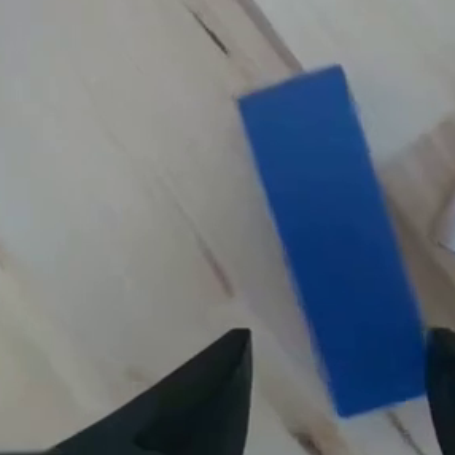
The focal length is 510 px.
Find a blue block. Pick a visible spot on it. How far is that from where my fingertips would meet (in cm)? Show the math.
Where the fingertips would meet: pixel (341, 351), depth ≈ 10.9 cm
Blue block: pixel (307, 142), depth ≈ 10.7 cm
Forward = object depth - fingertip depth = 10.7 - 10.9 = -0.2 cm
Right of the fingertips ≈ -0.7 cm
Down from the fingertips ≈ -4.4 cm
Distance = √(forward² + right² + down²) = √((-0.2)² + (-0.7)² + (-4.4)²) = 4.5 cm
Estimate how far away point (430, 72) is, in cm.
12.0
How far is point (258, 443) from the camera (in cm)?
12.9
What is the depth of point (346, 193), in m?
0.106
